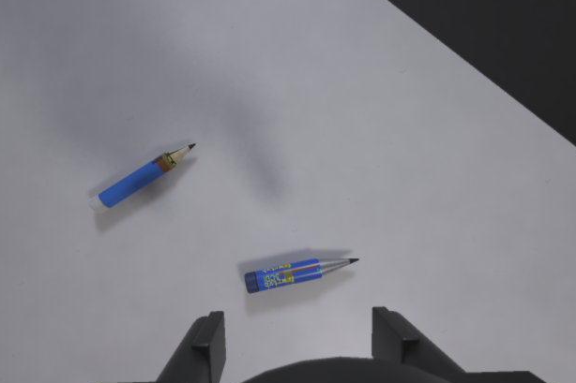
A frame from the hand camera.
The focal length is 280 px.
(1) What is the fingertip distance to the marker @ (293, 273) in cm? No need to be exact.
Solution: Around 8 cm to the marker @ (293, 273).
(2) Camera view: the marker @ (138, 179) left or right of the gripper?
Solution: Confirmed: left.
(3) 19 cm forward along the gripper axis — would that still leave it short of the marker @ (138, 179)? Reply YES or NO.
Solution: NO
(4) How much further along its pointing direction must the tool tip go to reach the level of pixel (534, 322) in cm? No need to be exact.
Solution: 10 cm forward.
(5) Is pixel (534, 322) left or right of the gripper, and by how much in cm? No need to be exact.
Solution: 21 cm to the right.
